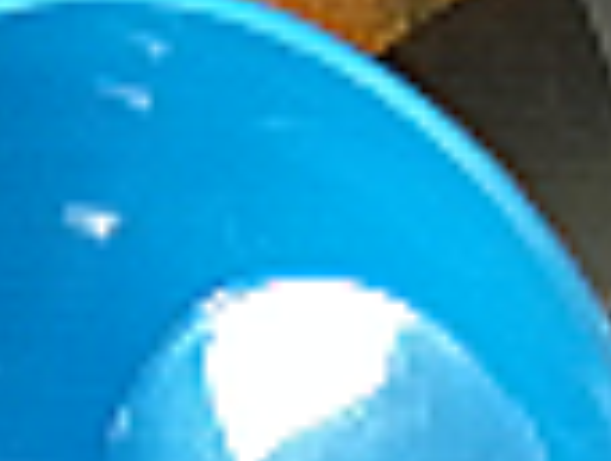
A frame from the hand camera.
Along the viewing direction, how far away is the blue bowl at (133, 380)?

198 mm

Verify: point (530, 219) has smaller depth from the camera than point (101, 305).

yes

Distance of point (48, 423) relative to the blue bowl at (133, 380)?

16 mm

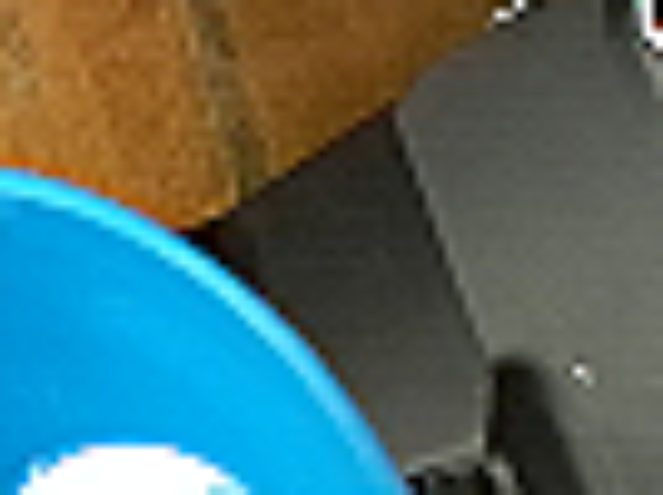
Along the viewing direction, how far away is point (84, 113)?

1072 mm

Verify: point (578, 193) has smaller depth from the camera than point (311, 123).

yes

Distance of point (103, 133) relative to point (153, 24)?

140 mm

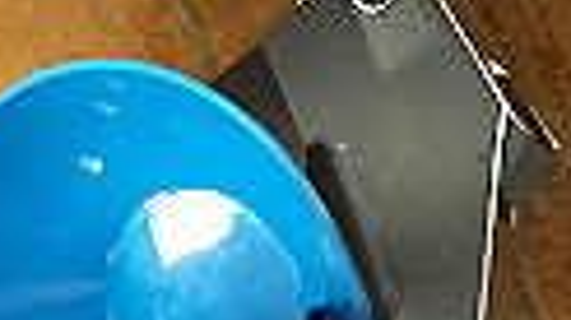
Along the viewing direction, how far away is the blue bowl at (118, 224)?

193 mm

Verify: point (188, 62) has smaller depth from the camera than point (67, 11).

yes

Distance of point (67, 11) relative to the blue bowl at (118, 224)?

1305 mm

